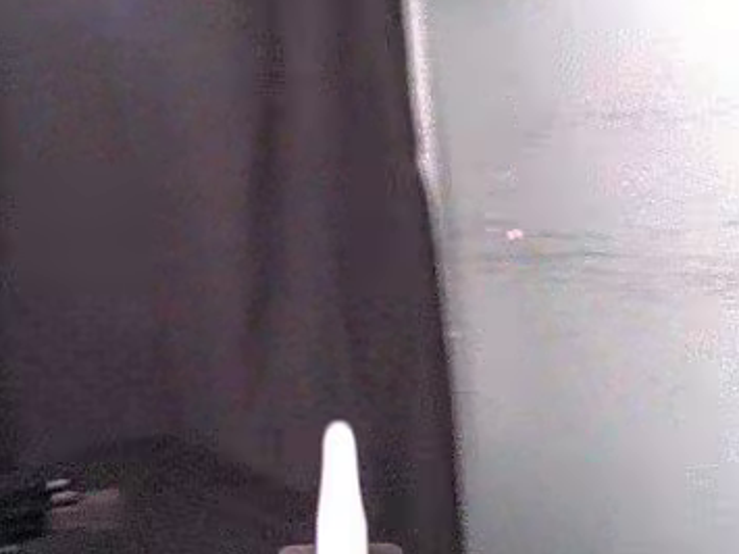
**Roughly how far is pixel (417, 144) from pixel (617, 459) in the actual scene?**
Roughly 37.9 centimeters.

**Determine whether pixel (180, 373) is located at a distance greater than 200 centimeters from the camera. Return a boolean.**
False

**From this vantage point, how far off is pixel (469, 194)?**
Roughly 89.6 centimeters.

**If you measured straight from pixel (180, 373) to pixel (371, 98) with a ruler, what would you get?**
Roughly 36.1 centimeters.

